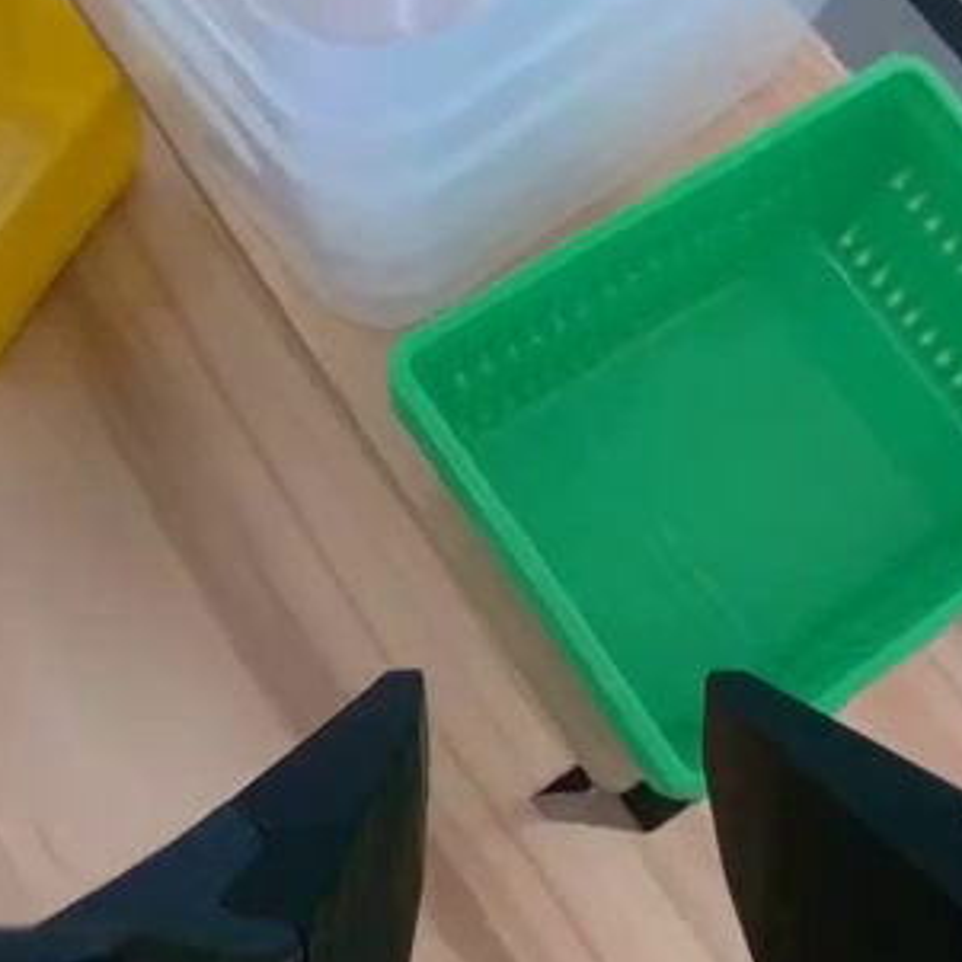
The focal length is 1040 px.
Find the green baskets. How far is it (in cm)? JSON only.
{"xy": [810, 445], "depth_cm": 27.8}
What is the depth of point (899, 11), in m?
1.537
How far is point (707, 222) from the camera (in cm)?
25.1
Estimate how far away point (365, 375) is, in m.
0.296
